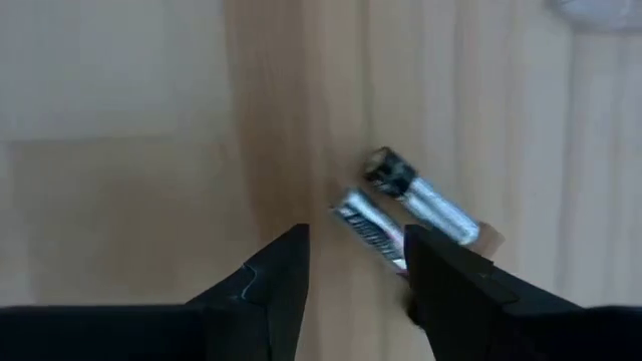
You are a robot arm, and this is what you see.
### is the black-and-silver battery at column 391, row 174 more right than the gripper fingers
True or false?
True

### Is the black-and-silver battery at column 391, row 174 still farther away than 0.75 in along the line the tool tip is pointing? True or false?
False

